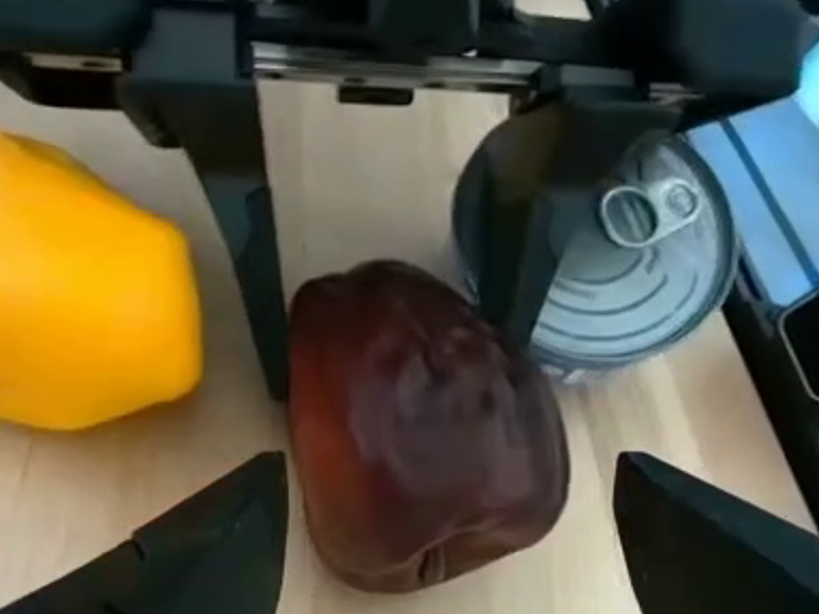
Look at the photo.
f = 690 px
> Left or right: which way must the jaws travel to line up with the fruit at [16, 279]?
Left.
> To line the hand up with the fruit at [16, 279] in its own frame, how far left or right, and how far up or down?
87 mm left, 22 mm up.
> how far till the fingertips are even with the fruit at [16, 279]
46 mm.
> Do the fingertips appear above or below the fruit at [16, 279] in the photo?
Below.
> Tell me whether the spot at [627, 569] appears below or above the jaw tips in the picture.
Below.
